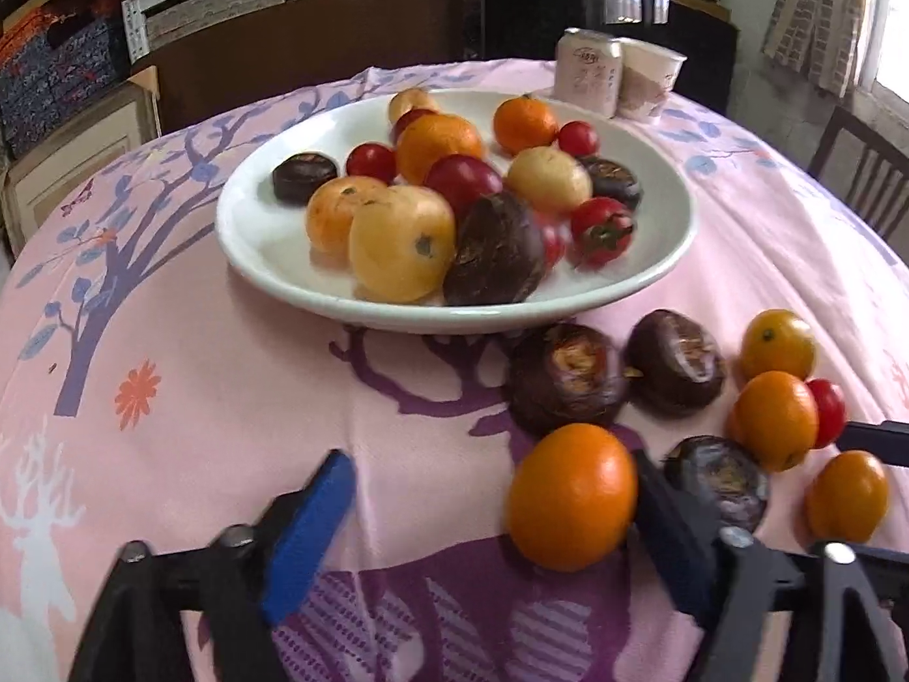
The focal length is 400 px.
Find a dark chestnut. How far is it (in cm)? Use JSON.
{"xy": [565, 370], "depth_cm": 12.3}
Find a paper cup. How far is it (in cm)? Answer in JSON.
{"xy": [648, 67], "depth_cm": 28.9}
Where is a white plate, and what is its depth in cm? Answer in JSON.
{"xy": [261, 235], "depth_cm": 16.6}
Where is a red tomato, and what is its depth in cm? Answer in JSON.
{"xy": [601, 223], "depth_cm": 15.5}
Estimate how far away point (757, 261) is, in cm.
20.5
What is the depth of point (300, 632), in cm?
8.6
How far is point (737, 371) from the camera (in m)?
0.152
